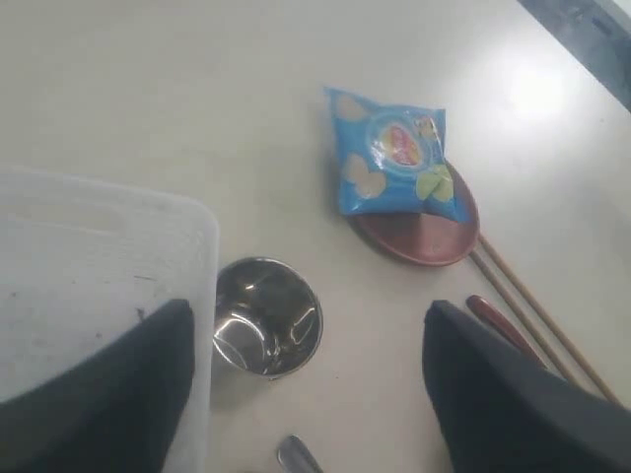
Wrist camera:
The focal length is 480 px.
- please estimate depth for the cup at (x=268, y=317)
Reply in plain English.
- I'd estimate 31 cm.
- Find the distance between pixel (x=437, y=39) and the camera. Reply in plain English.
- About 66 cm from the camera.
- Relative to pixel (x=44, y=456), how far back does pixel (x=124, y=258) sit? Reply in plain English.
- Roughly 27 cm farther from the camera.
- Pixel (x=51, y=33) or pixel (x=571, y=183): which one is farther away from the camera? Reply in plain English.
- Pixel (x=571, y=183), I'd say.
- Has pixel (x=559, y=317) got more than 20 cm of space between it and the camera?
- Yes
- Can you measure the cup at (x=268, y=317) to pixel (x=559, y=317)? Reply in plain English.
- Around 31 cm.
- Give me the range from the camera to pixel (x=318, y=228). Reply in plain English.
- Pixel (x=318, y=228) sits about 41 cm away.
